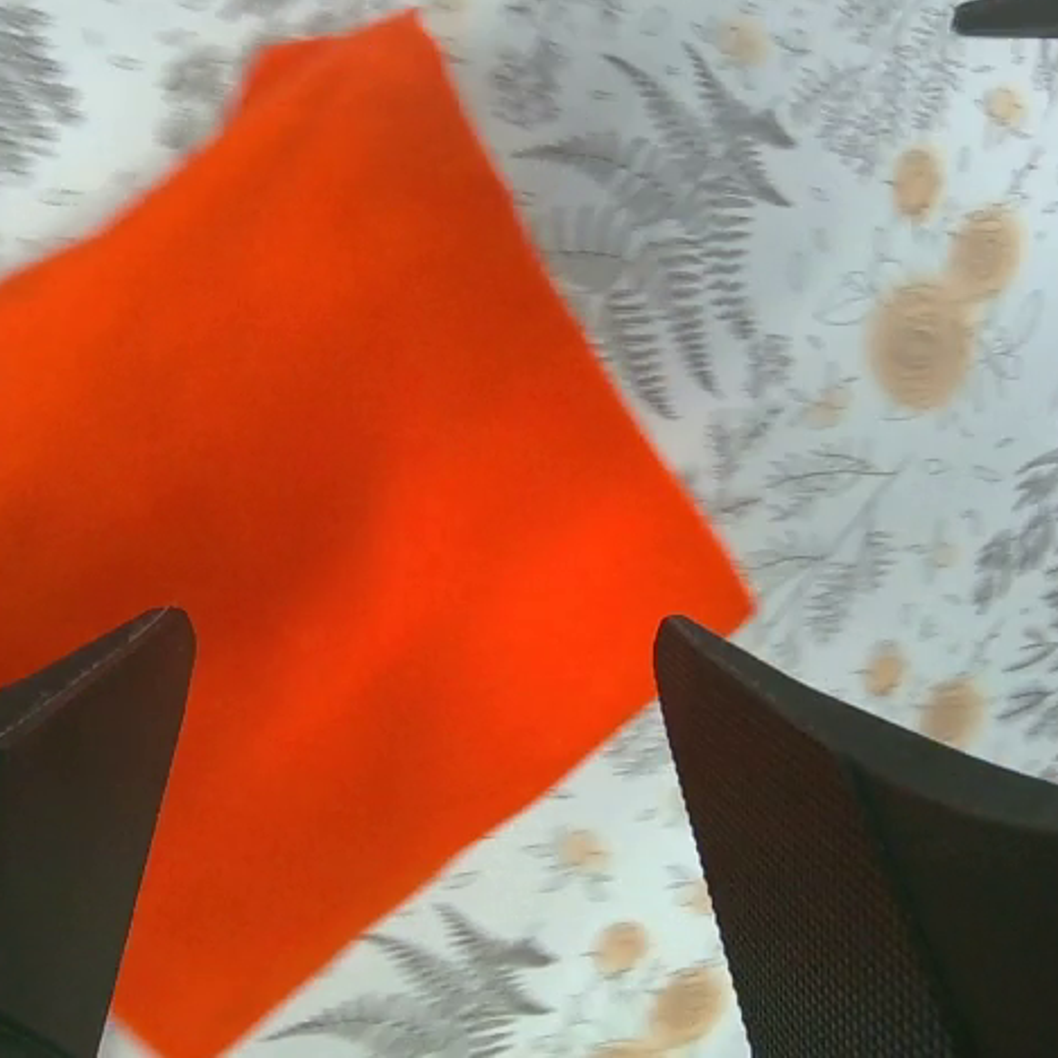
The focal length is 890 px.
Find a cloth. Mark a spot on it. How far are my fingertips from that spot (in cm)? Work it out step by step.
Where the fingertips would meet: pixel (414, 631), depth ≈ 14.9 cm
Cloth: pixel (301, 408), depth ≈ 24.3 cm
Ahead = object depth - fingertip depth = 24.3 - 14.9 = 9.4 cm
Right of the fingertips ≈ -3.2 cm
Down from the fingertips ≈ -5.0 cm
Distance = √(ahead² + right² + down²) = √(9.4² + (-3.2)² + (-5.0)²) = 11.1 cm
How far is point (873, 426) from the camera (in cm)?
31.0
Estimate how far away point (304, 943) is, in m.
0.26
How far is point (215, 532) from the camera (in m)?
0.24
